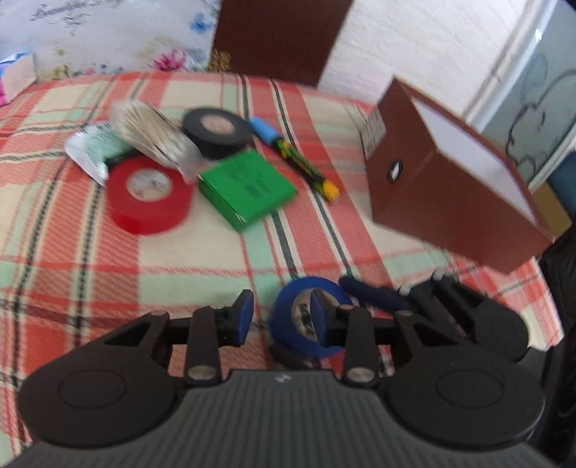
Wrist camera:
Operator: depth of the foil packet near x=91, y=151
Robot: 0.171 metres
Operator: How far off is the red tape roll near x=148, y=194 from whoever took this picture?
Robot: 0.179 metres
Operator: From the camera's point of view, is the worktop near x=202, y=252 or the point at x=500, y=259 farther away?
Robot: the point at x=500, y=259
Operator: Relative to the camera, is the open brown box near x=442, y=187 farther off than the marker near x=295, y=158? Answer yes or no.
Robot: no
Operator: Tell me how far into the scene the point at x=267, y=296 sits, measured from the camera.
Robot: 0.178 metres
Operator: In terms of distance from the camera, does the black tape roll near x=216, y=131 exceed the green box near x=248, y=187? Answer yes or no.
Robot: yes
